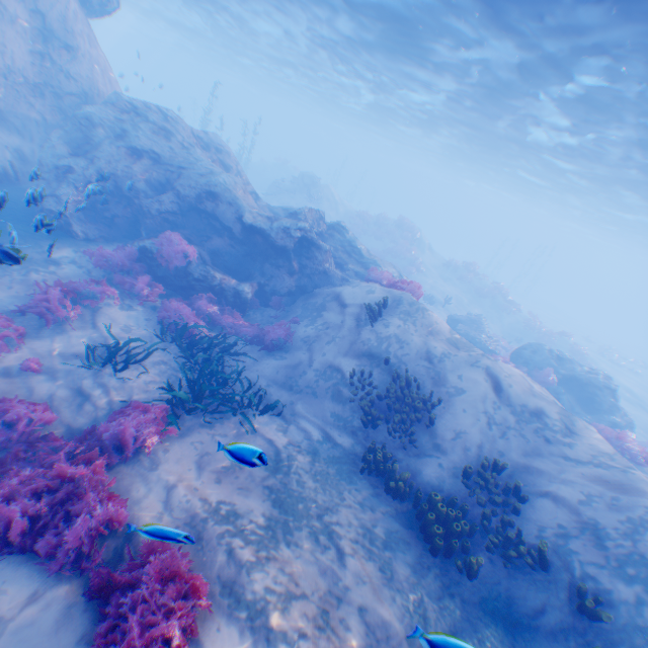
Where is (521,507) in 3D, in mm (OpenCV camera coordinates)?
(4253, 3948, 6961)

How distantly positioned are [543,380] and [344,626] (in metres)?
15.5

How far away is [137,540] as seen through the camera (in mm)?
4867

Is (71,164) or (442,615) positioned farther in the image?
(71,164)

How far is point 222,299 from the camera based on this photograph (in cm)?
1184

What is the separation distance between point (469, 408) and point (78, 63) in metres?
21.0

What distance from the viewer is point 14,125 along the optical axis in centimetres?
1316

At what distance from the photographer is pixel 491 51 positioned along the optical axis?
13.6 m

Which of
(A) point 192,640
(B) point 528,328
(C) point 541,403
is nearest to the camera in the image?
(A) point 192,640

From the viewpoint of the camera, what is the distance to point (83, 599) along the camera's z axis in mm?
4059

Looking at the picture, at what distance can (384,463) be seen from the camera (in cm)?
795

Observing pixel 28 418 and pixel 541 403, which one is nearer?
pixel 28 418

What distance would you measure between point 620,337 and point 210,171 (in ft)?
224

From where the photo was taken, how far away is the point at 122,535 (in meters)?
4.88

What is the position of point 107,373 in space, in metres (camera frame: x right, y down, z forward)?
(-5.37, 1.22, 8.05)

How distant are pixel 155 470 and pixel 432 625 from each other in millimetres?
5431

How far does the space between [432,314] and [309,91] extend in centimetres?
4051

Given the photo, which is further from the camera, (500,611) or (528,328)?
(528,328)

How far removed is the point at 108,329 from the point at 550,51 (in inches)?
698

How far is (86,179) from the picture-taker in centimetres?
1198

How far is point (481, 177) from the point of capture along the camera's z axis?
47125 mm

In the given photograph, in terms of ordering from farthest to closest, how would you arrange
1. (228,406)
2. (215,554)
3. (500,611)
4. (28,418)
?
1. (228,406)
2. (28,418)
3. (500,611)
4. (215,554)

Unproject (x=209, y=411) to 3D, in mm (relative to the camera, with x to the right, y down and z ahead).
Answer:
(-2882, 2196, 8125)
